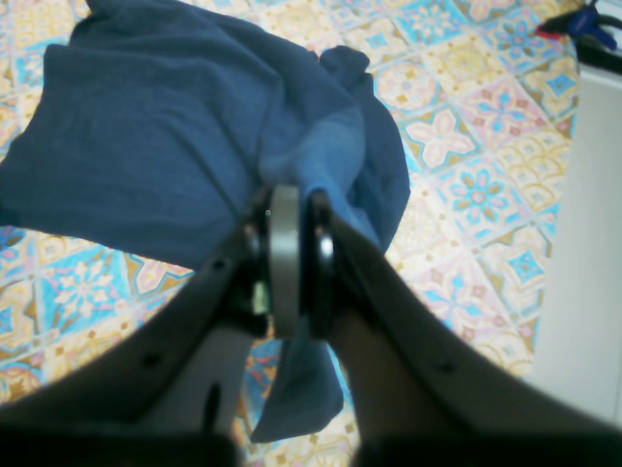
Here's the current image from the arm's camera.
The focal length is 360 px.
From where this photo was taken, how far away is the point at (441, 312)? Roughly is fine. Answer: 14 inches
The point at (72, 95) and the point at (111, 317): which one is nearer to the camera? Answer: the point at (111, 317)
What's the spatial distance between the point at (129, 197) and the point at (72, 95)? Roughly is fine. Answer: 7 inches
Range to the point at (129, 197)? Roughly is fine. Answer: 16 inches
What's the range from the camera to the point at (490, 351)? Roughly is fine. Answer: 14 inches
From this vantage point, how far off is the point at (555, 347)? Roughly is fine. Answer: 14 inches
